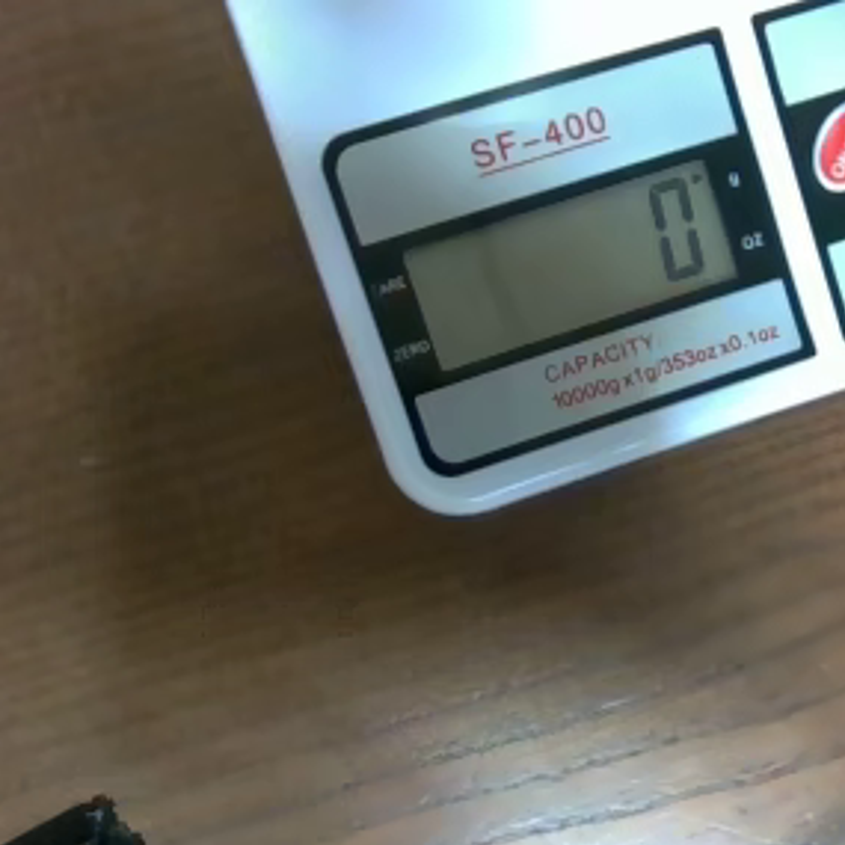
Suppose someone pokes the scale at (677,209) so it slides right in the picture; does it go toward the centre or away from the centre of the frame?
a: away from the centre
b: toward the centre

a

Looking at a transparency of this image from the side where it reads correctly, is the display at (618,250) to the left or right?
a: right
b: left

a

